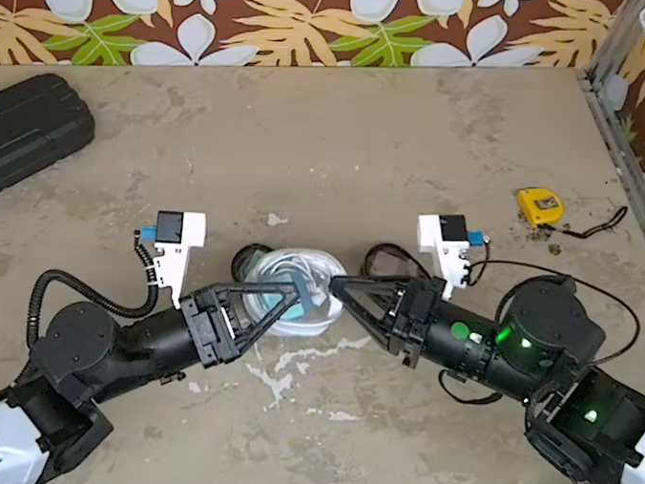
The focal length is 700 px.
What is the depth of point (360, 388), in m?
0.890
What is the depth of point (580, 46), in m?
1.236
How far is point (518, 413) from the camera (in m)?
0.873
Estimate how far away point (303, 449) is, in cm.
84.4
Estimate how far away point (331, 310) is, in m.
0.680
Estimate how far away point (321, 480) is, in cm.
82.2
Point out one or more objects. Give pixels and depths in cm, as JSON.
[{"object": "yellow tape measure", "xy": [542, 206], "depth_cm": 103.9}]
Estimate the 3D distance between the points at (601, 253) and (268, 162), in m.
0.505
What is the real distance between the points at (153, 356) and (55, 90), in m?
0.613
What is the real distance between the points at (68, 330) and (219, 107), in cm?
67.2
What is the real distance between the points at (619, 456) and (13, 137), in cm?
85.1
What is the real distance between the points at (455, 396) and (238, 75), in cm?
72.2
